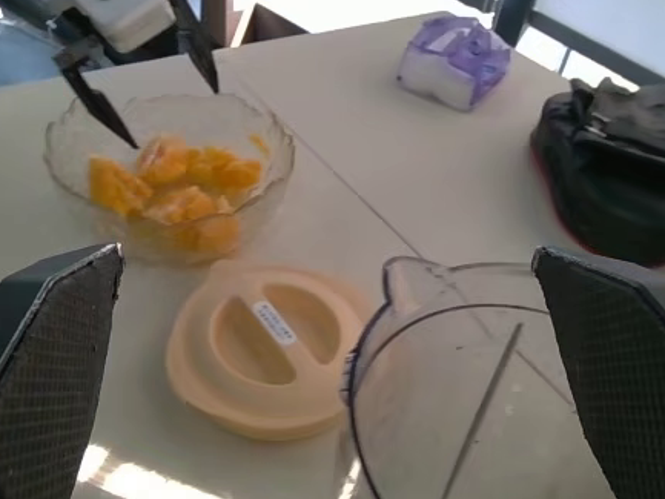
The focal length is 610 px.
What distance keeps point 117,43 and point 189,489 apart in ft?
0.836

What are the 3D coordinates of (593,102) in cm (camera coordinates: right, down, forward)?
(24.2, -13.8, 58.3)

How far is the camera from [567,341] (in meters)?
0.096

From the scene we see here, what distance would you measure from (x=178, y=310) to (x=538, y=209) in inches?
13.43

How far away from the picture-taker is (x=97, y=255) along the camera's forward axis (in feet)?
0.291

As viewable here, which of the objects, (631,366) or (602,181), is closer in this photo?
(631,366)

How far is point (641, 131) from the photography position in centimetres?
54.8

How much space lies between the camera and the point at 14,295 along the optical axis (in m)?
0.070

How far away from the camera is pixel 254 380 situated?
36.4 cm

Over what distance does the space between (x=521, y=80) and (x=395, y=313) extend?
631 mm

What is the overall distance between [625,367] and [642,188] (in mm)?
500

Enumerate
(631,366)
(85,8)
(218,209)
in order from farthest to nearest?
(218,209) > (85,8) > (631,366)

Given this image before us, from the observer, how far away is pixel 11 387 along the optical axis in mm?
61

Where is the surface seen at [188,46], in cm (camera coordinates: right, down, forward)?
(-9.6, -13.6, 39.8)

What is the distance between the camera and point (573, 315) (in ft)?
0.307

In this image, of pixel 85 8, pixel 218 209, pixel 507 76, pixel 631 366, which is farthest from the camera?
pixel 507 76

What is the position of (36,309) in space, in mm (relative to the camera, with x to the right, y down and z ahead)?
(-34, 7, 68)

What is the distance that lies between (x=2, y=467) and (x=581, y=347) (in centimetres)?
7.6

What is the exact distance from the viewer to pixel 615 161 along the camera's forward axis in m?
0.534

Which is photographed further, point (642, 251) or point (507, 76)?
point (507, 76)

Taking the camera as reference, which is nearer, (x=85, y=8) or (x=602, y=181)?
(x=85, y=8)

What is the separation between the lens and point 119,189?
18.08 inches

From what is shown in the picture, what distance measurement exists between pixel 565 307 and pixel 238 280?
12.88 inches
